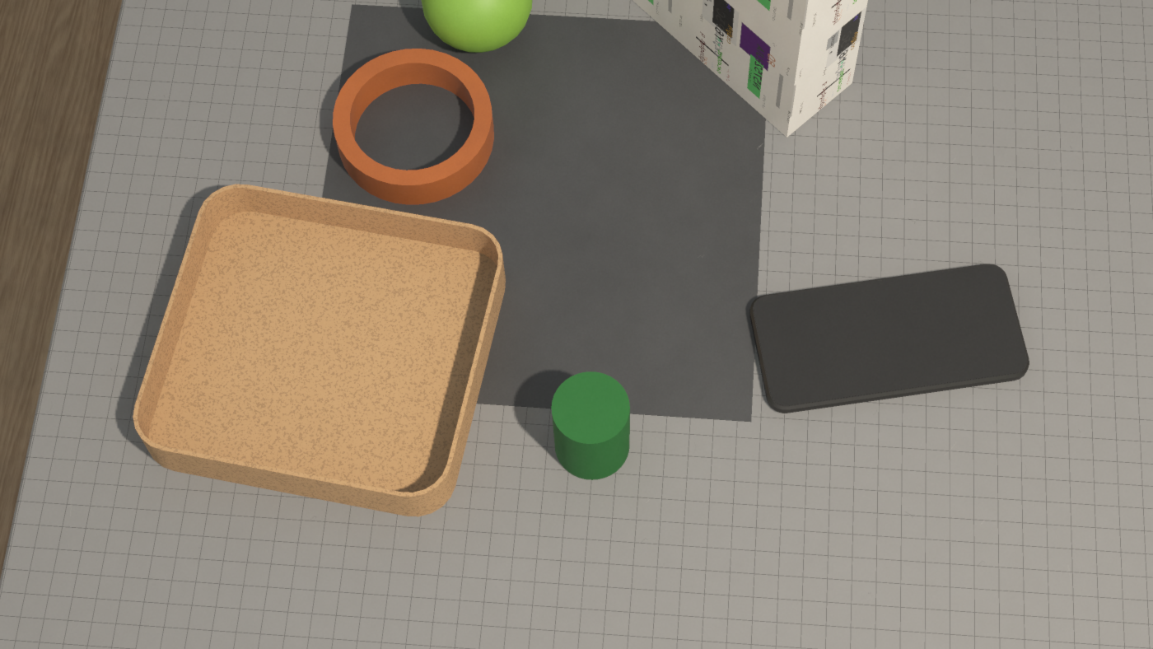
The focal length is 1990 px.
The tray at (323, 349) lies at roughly 117 centimeters from the camera.
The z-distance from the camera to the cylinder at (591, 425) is 109 centimeters.
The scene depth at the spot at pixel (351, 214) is 118 centimeters.
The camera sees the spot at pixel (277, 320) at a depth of 117 centimeters.
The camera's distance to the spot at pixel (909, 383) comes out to 114 centimeters.
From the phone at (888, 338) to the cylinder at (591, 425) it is 19 centimeters.
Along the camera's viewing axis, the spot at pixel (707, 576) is 111 centimeters out.
